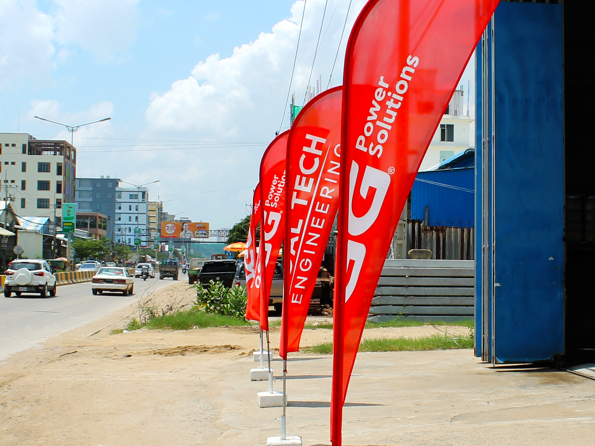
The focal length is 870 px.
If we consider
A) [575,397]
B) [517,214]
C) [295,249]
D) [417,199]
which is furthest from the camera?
[417,199]

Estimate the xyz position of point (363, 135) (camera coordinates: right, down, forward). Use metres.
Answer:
(0.32, -0.42, 4.22)

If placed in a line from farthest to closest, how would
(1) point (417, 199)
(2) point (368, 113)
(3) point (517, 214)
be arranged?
1. (1) point (417, 199)
2. (3) point (517, 214)
3. (2) point (368, 113)

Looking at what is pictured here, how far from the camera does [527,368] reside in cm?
1294

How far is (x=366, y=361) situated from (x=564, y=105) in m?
5.25

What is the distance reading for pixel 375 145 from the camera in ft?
13.9

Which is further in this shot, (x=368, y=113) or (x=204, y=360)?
(x=204, y=360)

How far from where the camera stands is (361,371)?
12.9 metres

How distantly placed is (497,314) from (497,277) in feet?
1.84

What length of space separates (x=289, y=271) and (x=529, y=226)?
5754 mm

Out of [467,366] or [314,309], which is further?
[314,309]

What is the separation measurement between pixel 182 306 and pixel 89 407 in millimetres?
20029

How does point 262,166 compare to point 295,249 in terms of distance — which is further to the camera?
point 262,166

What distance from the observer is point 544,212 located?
511 inches

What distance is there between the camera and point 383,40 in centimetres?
420

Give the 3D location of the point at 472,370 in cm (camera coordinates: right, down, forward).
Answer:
(260, 220, 1268)

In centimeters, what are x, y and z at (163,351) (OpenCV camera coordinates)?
(-247, 241, 1638)

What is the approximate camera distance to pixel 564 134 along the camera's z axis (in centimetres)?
1322

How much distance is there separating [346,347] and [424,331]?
15.8 meters

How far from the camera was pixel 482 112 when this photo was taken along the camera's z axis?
44.7 feet

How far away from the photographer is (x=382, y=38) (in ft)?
13.8

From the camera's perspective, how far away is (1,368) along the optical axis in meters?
14.5

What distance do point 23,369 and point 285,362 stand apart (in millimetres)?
7377
